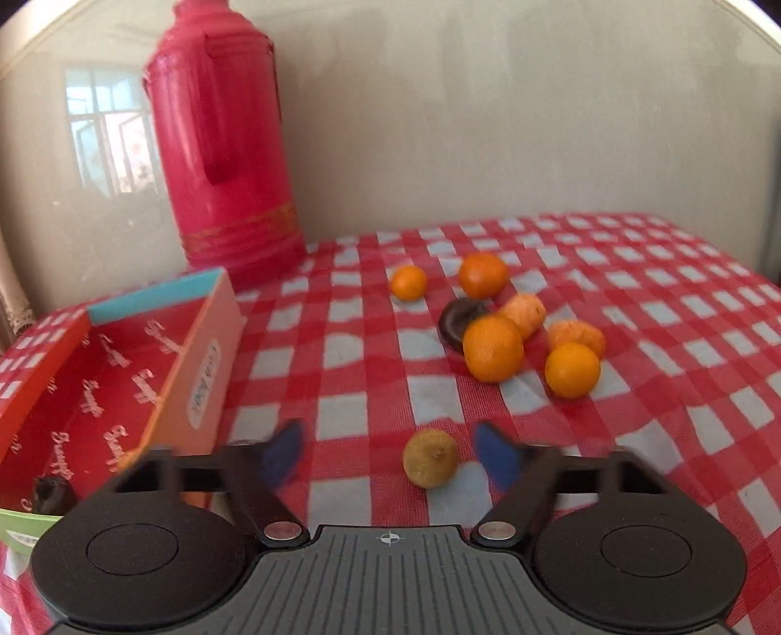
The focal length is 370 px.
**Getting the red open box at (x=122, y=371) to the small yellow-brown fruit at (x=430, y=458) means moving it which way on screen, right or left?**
Right.

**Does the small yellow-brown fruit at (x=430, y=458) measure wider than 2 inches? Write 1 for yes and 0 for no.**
0

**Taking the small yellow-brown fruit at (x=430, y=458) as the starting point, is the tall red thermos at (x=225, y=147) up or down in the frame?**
Up.

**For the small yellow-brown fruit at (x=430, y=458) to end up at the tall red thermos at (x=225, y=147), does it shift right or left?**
Left.

